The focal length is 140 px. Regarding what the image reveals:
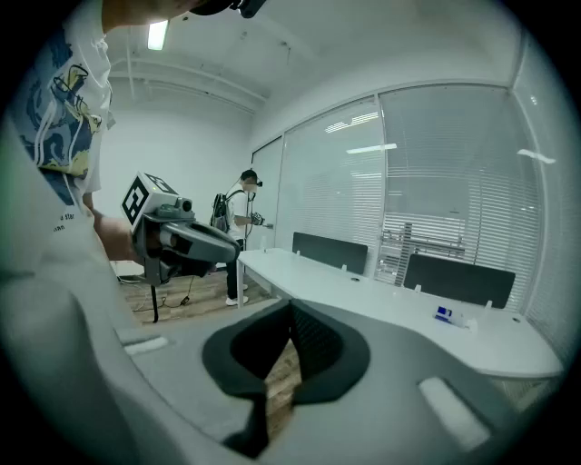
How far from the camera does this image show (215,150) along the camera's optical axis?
6.588 ft

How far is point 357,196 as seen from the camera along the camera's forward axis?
1.011 m

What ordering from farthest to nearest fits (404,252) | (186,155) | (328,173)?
(186,155), (328,173), (404,252)

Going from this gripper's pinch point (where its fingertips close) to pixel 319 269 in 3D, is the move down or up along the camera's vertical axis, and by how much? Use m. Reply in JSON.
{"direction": "down", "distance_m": 0.263}

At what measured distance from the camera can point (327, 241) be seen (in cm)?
119.7

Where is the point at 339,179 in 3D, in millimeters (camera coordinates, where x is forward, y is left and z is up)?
(1117, -410, 449)

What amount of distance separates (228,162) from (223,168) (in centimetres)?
14.7

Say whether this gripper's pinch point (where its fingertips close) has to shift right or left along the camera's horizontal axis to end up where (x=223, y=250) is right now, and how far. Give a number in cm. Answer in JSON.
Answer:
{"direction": "left", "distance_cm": 7.9}

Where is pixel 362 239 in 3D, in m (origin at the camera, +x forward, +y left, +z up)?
(0.992, -0.548, -0.065)

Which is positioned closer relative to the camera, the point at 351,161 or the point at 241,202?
the point at 351,161

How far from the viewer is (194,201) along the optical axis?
1939mm

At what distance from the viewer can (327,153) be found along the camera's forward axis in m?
1.187

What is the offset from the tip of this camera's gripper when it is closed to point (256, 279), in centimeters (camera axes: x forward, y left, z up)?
(210.7, 59.2, -76.5)

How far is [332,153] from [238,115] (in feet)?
7.562

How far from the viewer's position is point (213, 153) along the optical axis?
6.565 ft

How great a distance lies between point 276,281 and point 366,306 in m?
0.545

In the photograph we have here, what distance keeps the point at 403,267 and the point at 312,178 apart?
3.612 feet

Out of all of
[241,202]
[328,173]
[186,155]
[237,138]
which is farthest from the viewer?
[237,138]

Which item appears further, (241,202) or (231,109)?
(231,109)

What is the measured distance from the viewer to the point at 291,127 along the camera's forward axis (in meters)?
1.462

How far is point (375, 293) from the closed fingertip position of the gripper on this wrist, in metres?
0.863

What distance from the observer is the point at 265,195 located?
1.936m

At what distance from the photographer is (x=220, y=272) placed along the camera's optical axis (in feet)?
7.910

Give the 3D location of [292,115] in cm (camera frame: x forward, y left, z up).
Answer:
(151.2, -1.2, 153.5)

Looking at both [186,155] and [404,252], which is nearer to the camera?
[404,252]

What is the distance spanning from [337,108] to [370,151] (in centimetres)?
61.3

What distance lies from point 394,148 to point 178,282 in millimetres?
3153
